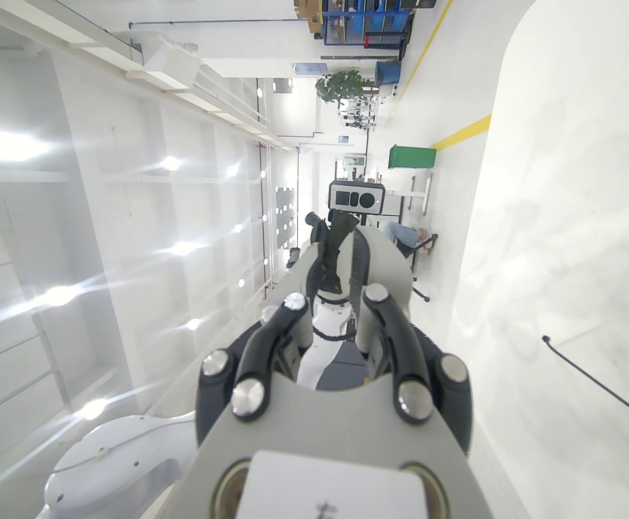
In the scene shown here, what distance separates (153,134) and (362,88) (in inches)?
174.55

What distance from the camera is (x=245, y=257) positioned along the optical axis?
20.928 ft

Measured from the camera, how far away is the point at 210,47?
4.246 metres

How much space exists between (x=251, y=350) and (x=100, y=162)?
5109mm

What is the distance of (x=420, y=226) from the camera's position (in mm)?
2702

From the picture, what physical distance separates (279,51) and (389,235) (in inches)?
177.62

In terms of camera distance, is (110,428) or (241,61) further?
(241,61)

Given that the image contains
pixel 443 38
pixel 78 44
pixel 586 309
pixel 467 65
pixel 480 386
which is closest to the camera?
pixel 586 309

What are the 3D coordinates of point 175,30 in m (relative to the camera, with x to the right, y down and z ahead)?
(-3.033, -4.070, 4.202)

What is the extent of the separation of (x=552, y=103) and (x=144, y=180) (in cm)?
520.9

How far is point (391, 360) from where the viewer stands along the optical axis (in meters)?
0.068

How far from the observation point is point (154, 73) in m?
3.763

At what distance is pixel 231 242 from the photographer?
5831 mm

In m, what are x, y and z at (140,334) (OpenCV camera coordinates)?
(-3.400, 1.628, 3.856)

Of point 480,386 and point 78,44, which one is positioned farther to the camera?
point 78,44

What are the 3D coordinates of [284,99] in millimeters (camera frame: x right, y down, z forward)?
(-1524, -4431, 6764)

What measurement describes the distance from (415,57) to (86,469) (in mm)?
4832

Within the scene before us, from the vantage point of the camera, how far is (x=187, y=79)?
156.71 inches

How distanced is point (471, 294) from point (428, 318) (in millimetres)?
2168

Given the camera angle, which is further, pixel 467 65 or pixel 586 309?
pixel 467 65

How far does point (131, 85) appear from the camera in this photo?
3.821 metres

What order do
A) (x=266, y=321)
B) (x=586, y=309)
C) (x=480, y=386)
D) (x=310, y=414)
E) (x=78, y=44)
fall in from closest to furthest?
(x=310, y=414) < (x=266, y=321) < (x=586, y=309) < (x=480, y=386) < (x=78, y=44)

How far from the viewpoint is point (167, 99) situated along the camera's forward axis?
4.273 metres
